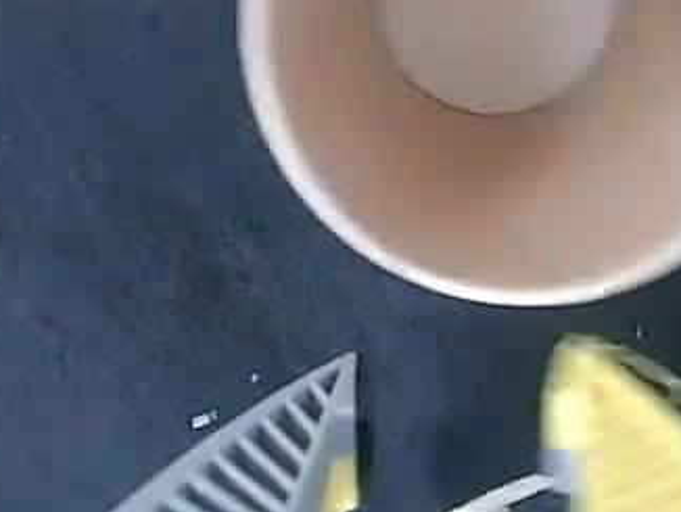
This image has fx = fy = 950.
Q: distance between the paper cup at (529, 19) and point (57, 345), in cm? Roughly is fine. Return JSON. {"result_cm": 14}
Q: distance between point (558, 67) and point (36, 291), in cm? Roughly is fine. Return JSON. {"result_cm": 14}
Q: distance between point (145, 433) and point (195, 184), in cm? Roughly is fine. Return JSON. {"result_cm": 7}
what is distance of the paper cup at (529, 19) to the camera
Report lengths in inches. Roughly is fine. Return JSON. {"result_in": 8}
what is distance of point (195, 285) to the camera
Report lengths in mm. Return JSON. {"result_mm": 238}
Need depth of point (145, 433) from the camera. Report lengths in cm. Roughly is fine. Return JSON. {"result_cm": 25}
